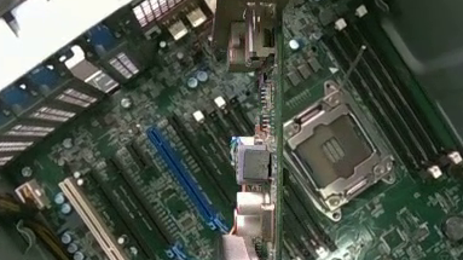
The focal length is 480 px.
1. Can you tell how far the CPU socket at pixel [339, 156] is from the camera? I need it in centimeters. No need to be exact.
40 cm
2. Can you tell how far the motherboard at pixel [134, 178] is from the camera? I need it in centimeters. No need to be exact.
39 cm
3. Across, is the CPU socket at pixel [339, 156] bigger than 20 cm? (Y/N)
N
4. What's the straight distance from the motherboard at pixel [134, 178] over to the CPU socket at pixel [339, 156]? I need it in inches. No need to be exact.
7 in
